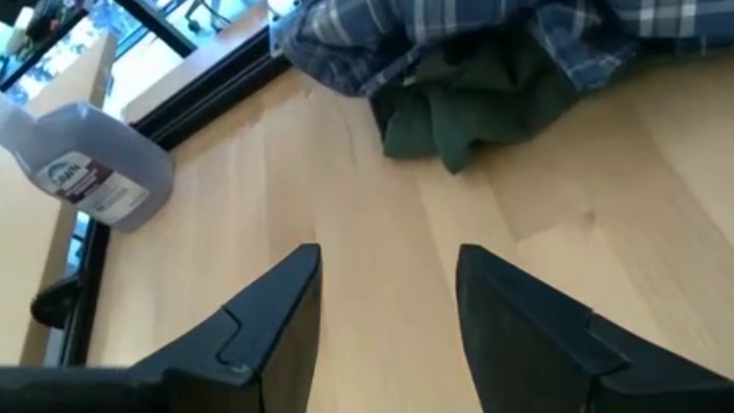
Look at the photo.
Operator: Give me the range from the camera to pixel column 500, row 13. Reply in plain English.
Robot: 280 mm, roughly.
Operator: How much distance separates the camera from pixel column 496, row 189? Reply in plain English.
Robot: Around 340 mm.
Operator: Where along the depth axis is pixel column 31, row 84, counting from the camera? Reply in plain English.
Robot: It's about 1896 mm away.
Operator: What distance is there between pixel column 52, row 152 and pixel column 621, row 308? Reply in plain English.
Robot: 495 mm
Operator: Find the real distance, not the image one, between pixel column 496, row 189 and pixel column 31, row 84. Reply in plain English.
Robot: It's about 2135 mm.
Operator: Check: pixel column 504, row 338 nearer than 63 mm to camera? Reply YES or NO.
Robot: NO.
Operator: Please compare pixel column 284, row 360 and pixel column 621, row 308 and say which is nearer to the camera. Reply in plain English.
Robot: Pixel column 284, row 360 is the nearer one.
